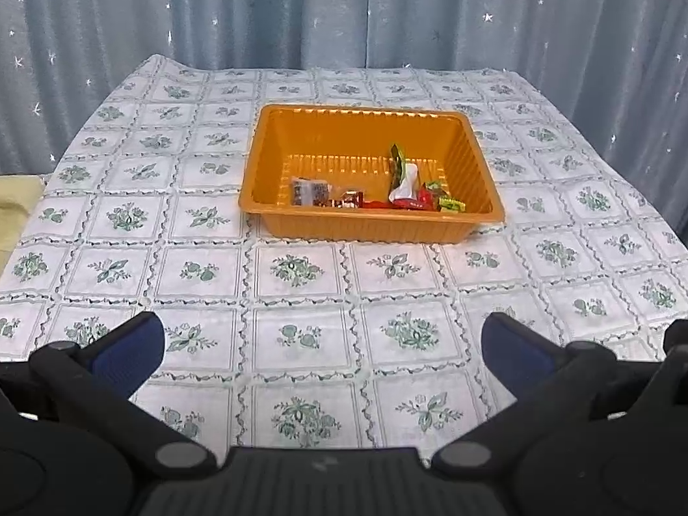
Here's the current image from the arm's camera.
From the camera, how far is the orange tray?
a) 963 mm
b) 649 mm
b
Not the length, the width: how wide is the orange tray?
a) 580 mm
b) 275 mm
b
